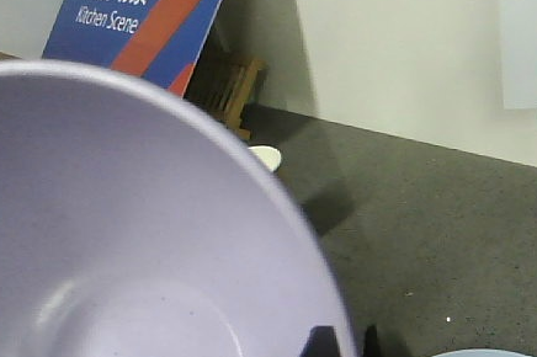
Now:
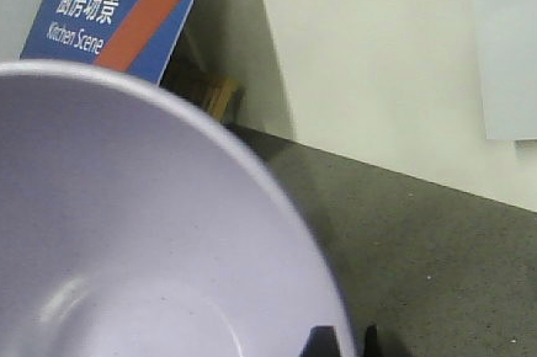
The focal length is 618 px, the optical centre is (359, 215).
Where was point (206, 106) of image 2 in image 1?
[230, 87]
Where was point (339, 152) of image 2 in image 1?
[361, 125]
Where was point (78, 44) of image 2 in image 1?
[111, 26]
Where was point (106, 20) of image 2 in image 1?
[140, 1]
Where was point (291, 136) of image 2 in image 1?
[313, 112]
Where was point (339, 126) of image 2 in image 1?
[362, 100]
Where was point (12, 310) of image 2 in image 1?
moved
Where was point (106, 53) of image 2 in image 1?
[141, 33]
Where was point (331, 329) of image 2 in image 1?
on the gripper
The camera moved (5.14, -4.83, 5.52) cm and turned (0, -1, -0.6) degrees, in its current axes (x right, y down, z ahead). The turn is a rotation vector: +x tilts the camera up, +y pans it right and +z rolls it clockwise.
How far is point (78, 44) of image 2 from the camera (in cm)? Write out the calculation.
Match in image 1: (111, 26)
Lens distortion: small
Corrected for the turn = (111, 26) rotated by (0, 1, 0.6) degrees = (125, 25)
Shift in x = 125 - 78 = 47 px
Pixels from centre = 125 - 359 = -234 px
Depth = (focal length * move right - pixels from centre * move ahead) / shift = (618 * 5.14 - (-234) * 5.52) / 47 = (3176.52 - (-1291.68)) / 47 = 4468.2 / 47 = 95.1 cm
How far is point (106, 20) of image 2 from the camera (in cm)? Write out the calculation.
Match in image 1: (140, 1)
Lens distortion: small
Corrected for the turn = (140, 1) rotated by (0, 1, 0.6) degrees = (154, 0)
Shift in x = 154 - 106 = 48 px
Pixels from centre = 154 - 359 = -205 px
Depth = (focal length * move right - pixels from centre * move ahead) / shift = (618 * 5.14 - (-205) * 5.52) / 48 = (3176.52 - (-1131.6)) / 48 = 4308.12 / 48 = 89.8 cm
